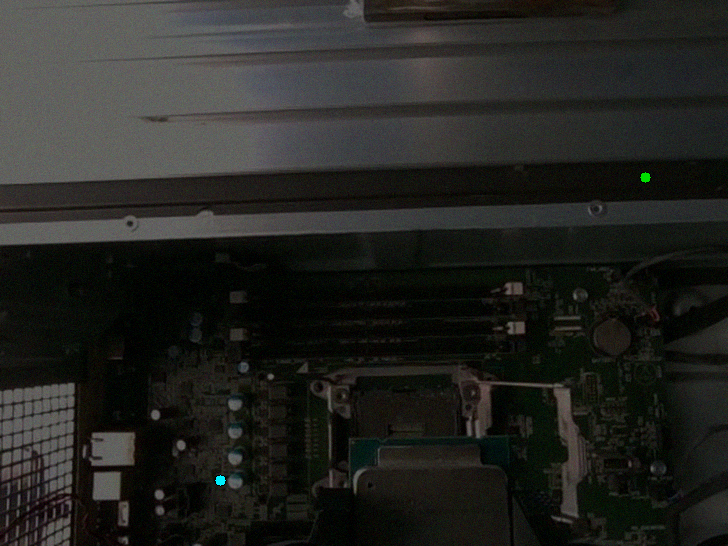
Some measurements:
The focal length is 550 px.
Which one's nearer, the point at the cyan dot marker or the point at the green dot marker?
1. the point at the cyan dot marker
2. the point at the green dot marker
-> 2. the point at the green dot marker
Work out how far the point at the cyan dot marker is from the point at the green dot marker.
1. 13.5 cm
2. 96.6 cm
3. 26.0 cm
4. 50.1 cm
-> 3. 26.0 cm
